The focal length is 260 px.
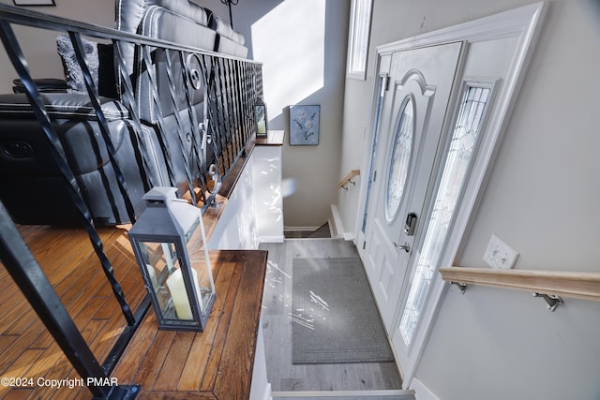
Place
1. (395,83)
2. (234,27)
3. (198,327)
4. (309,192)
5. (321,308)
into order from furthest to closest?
(309,192), (234,27), (321,308), (395,83), (198,327)

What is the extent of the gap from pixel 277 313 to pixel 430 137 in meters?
2.03

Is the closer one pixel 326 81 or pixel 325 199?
pixel 326 81

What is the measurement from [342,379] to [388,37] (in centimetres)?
282

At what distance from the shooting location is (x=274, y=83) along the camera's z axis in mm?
4324

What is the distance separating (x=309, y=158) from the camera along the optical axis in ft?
15.9

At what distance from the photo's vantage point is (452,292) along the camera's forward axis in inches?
51.1

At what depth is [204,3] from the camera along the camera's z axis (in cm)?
386

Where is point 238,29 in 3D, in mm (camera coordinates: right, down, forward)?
(-951, -2642, 4000)

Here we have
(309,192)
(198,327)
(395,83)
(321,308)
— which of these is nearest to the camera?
(198,327)

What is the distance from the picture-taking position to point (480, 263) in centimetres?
111

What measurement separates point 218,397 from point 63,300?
0.77m

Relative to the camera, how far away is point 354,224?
11.3 feet

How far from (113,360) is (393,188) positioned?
2.03 meters

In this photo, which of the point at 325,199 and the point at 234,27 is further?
the point at 325,199

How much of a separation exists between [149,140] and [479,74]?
1.44 metres

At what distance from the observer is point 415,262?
169 centimetres

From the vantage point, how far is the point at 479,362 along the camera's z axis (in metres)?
1.12

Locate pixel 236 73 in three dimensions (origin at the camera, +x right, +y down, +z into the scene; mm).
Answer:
(-523, -1047, 2137)

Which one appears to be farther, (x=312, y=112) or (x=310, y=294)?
(x=312, y=112)

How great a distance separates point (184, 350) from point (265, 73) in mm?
4330

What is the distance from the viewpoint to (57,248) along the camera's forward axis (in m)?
1.23

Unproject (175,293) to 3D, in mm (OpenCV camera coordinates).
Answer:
(-365, 276, 759)
